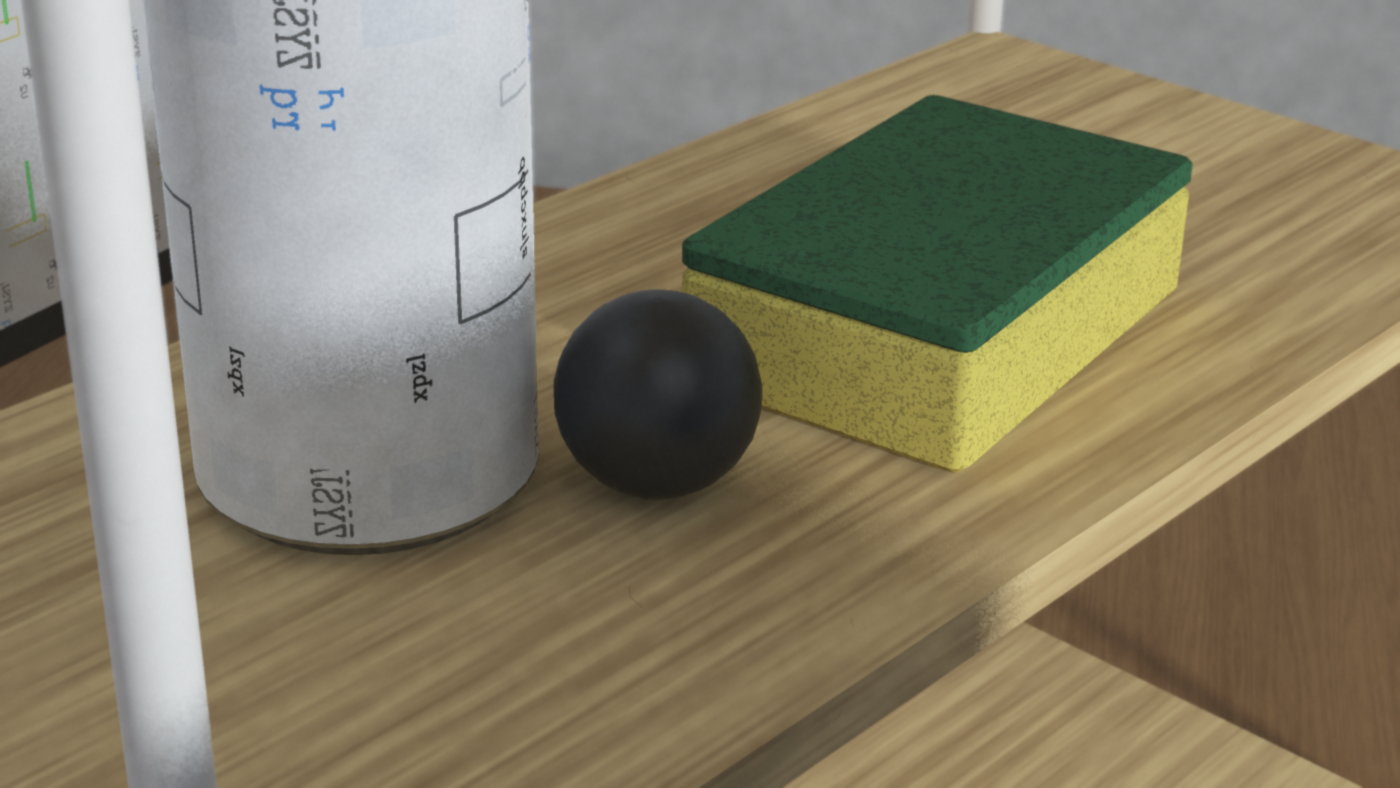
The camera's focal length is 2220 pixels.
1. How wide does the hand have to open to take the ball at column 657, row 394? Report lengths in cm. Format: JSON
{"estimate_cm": 3.9}
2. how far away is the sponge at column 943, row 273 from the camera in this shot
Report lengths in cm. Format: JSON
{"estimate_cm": 44.1}
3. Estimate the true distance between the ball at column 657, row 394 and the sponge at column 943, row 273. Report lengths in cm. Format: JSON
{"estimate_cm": 7.2}
